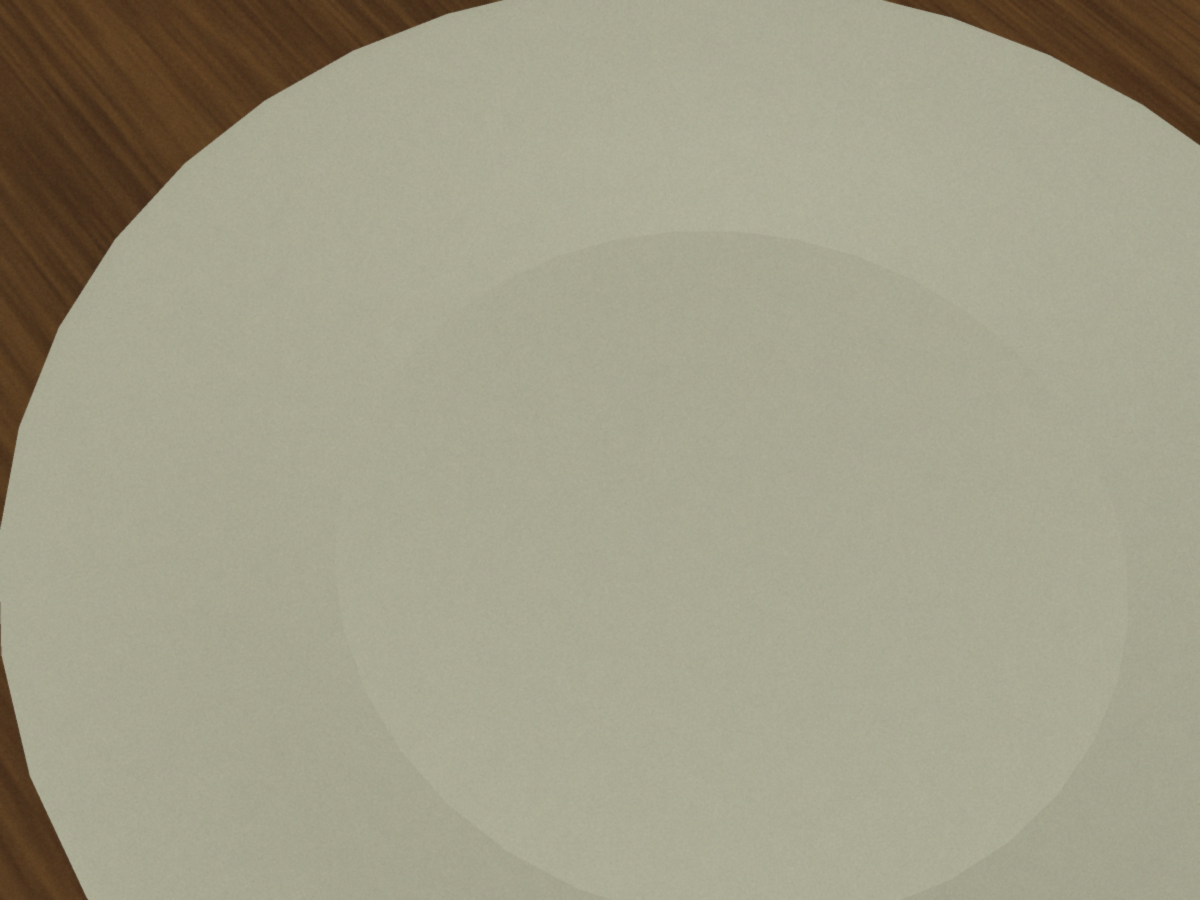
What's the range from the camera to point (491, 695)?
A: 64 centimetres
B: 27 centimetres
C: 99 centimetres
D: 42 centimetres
B: 27 centimetres

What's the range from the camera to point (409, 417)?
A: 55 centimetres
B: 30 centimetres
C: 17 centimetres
B: 30 centimetres

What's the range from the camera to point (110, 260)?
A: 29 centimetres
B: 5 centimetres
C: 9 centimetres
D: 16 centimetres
A: 29 centimetres

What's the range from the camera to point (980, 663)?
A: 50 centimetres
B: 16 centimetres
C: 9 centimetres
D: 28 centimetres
D: 28 centimetres

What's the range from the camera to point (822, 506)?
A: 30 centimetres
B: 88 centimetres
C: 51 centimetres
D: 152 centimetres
A: 30 centimetres

